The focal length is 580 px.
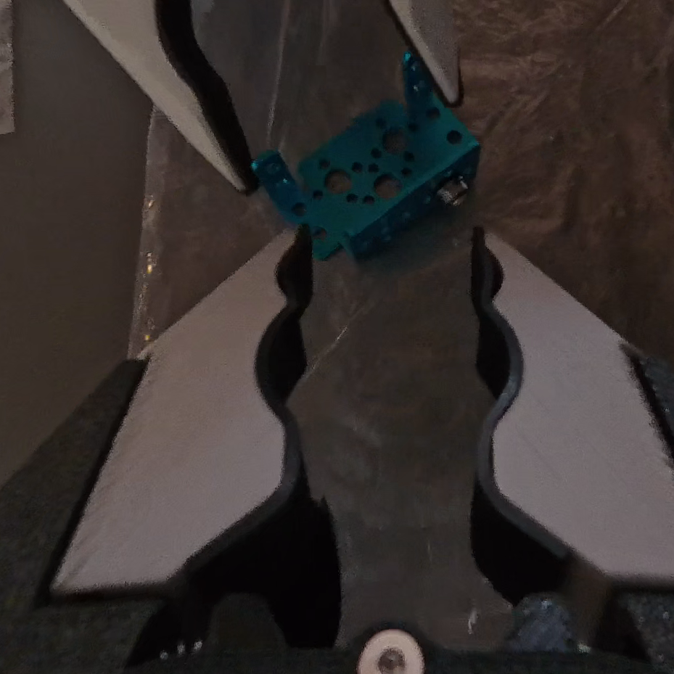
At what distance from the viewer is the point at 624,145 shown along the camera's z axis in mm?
158

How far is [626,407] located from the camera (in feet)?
0.265

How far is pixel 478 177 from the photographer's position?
0.164 metres

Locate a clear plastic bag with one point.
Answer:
[593, 59]

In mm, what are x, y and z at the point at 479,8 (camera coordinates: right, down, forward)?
(46, -105, 172)

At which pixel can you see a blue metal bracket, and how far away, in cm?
(374,187), 16.1 cm

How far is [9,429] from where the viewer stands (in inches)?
6.92

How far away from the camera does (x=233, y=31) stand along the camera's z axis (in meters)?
0.186

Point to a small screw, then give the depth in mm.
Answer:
(450, 194), 154 mm

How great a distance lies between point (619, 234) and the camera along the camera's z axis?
6.07 inches

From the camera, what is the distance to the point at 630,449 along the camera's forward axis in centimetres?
7.5

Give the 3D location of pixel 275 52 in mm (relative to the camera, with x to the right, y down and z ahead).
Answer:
(-18, -92, 182)

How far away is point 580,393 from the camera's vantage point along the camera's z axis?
83mm
